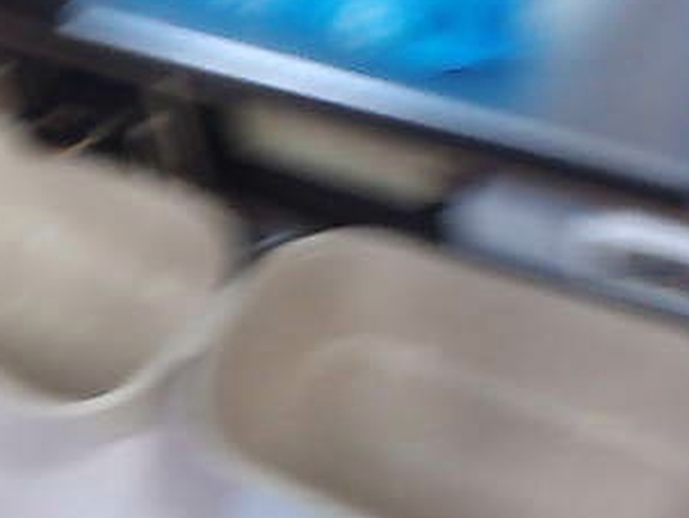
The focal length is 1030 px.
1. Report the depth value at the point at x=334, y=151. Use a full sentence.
The depth of the point at x=334, y=151 is 40.4 centimeters.
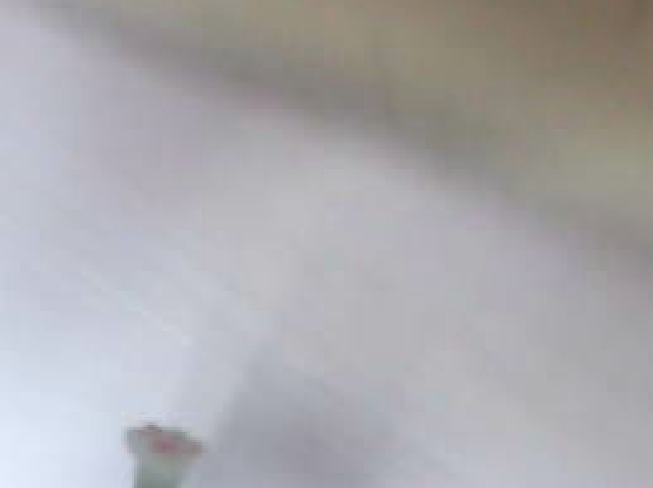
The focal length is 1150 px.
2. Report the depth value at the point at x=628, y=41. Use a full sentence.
The depth of the point at x=628, y=41 is 11.5 centimeters.
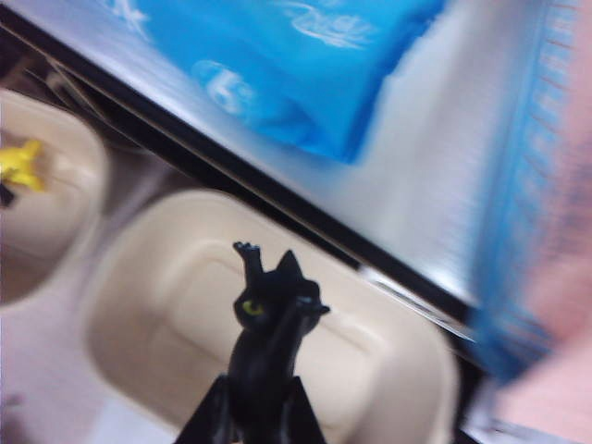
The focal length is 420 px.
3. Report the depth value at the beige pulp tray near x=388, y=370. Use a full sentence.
The depth of the beige pulp tray near x=388, y=370 is 25.5 centimeters.
